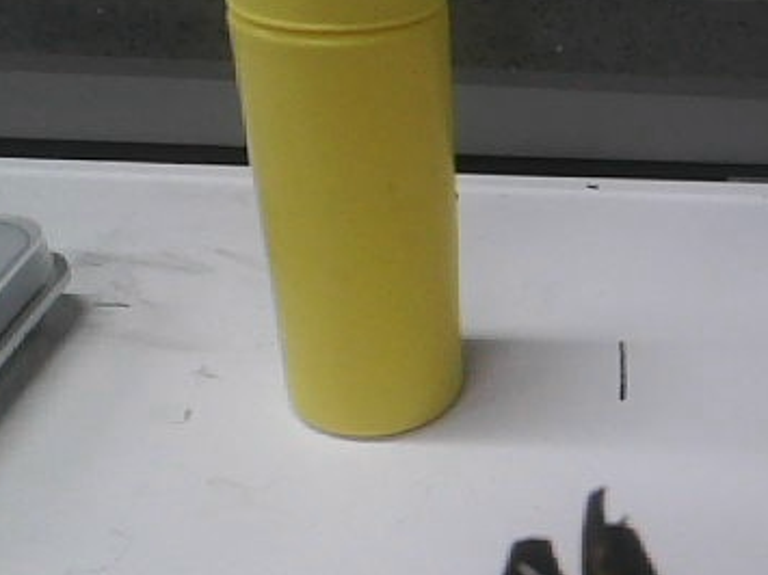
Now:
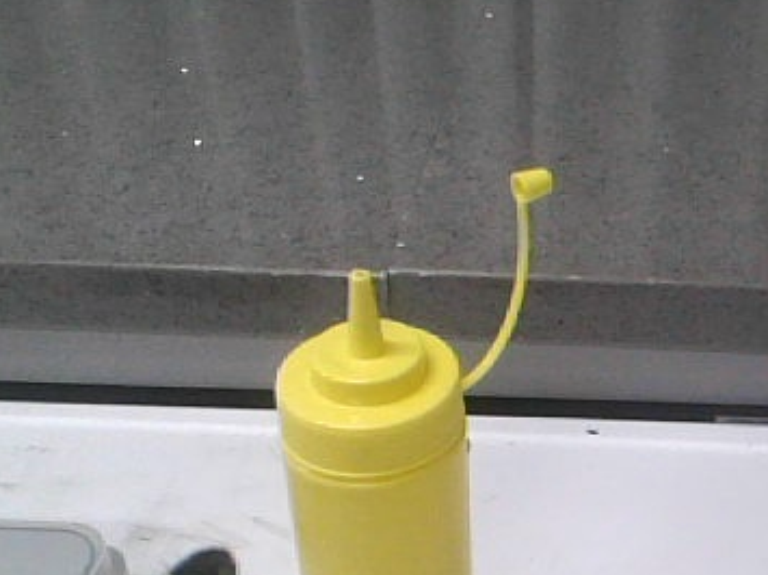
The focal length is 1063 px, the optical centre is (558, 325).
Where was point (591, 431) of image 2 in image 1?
[591, 186]
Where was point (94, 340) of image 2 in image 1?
[42, 77]
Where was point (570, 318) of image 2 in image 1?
[568, 43]
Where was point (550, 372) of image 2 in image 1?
[546, 120]
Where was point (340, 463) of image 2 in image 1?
[296, 9]
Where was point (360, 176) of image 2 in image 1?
out of view
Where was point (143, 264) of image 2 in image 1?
out of view
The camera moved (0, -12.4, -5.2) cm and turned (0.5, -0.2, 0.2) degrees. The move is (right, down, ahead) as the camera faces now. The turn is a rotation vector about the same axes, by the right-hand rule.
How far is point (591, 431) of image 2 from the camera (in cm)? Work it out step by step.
Same point in image 1: (591, 186)
Lens distortion: small
Corrected for the turn = (591, 186) rotated by (-0.5, 0.2, -0.2) degrees = (594, 195)
Shift in y = 195 - 431 = -236 px
Pixels from centre = 195 - 325 = -130 px
Depth = (focal length · move down - pixels from centre · move ahead) / shift = (1063 · (-12.4) - (-130) · (-5.2)) / (-236) = (-13181.2 - 676) / (-236) = -13857.2 / (-236) = 58.7 cm
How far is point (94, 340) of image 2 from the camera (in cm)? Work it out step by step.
Same point in image 1: (42, 77)
Lens distortion: small
Corrected for the turn = (42, 77) rotated by (-0.5, 0.2, -0.2) degrees = (47, 89)
Shift in y = 89 - 340 = -251 px
Pixels from centre = 89 - 325 = -236 px
Depth = (focal length · move down - pixels from centre · move ahead) / shift = (1063 · (-12.4) - (-236) · (-5.2)) / (-251) = (-13181.2 - 1227.2) / (-251) = -14408.4 / (-251) = 57.4 cm
